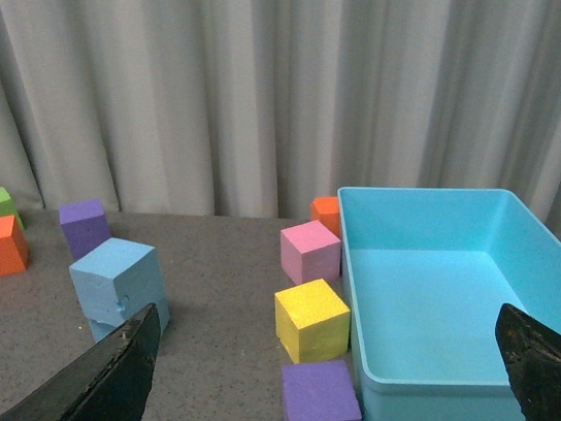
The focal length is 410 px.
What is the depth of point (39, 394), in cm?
6.9
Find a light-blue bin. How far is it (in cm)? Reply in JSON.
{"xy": [435, 258], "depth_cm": 60.0}
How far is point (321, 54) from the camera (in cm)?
59.7
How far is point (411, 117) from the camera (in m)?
0.633
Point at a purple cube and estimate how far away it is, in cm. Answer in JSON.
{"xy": [321, 406], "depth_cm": 32.4}
